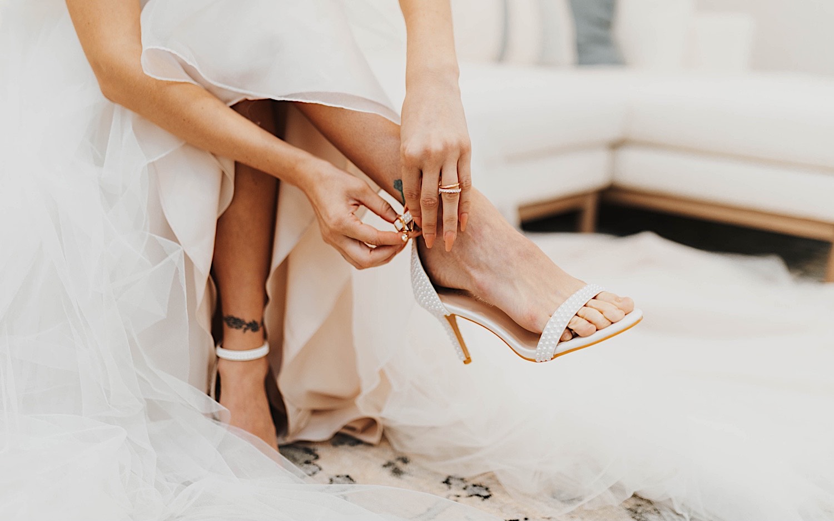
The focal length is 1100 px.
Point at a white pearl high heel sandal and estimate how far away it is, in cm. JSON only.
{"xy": [500, 320], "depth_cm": 109.3}
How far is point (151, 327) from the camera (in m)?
1.096
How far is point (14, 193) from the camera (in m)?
1.058
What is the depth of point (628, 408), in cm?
113.3
